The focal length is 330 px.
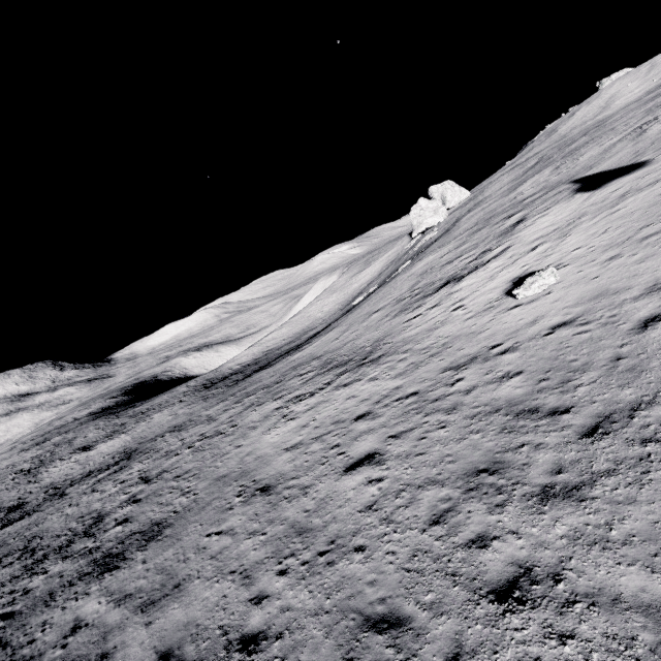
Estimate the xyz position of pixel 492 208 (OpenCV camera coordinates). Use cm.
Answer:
(1741, -1318, 3559)

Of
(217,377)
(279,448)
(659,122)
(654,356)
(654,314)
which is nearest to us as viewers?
(654,356)

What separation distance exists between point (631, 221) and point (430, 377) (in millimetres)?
11742

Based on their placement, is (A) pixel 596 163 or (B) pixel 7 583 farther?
(A) pixel 596 163

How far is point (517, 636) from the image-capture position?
5.17 metres

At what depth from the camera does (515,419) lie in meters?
9.25

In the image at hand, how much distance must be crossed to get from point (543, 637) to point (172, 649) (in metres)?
8.76

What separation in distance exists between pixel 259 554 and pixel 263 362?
43.1 meters

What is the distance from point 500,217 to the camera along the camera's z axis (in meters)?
29.7

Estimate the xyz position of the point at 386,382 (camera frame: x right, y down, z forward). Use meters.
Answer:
(2.73, 2.53, 16.05)

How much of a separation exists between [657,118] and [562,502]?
3443cm

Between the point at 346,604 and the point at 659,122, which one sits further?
the point at 659,122

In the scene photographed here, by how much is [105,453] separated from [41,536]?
21696 millimetres

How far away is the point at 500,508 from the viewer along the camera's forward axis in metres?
7.19

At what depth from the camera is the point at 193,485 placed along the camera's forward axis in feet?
57.5

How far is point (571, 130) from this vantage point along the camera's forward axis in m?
74.1

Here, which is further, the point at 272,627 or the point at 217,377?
the point at 217,377

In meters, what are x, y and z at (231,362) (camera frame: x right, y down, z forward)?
(-21.06, 6.73, 70.56)

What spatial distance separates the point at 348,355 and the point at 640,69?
360 ft

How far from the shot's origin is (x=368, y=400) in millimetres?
15523

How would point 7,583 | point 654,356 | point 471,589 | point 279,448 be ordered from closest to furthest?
point 471,589 < point 654,356 < point 279,448 < point 7,583

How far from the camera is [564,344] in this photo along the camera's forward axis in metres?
10.9

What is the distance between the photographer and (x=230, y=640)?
7.82 m
